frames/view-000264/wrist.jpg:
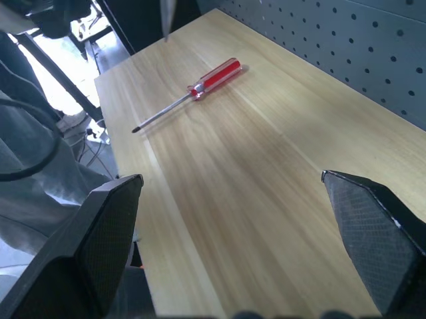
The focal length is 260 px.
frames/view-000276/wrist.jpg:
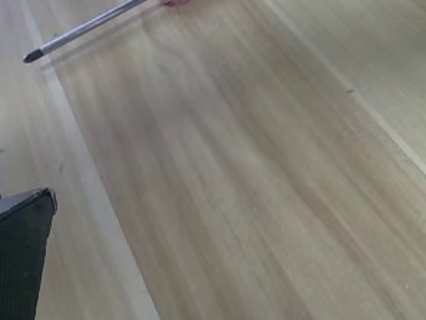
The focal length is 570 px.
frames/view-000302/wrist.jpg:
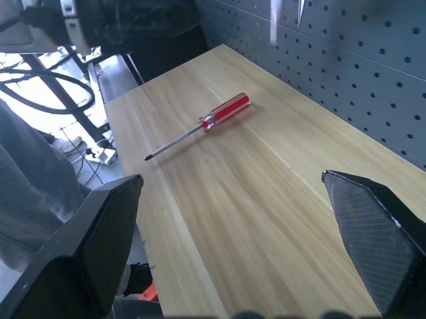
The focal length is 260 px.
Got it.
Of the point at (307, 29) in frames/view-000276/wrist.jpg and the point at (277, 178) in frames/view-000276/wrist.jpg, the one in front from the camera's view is the point at (277, 178) in frames/view-000276/wrist.jpg.
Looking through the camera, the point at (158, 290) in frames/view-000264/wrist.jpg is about 236 mm away.
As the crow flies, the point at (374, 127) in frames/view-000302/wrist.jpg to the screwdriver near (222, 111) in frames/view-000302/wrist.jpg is 197 mm.
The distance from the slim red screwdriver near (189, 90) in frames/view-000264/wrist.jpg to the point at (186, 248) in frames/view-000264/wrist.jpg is 223 mm.
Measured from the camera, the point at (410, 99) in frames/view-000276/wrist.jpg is 288 mm away.
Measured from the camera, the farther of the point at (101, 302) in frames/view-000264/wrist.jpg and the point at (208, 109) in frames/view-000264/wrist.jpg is the point at (208, 109) in frames/view-000264/wrist.jpg.
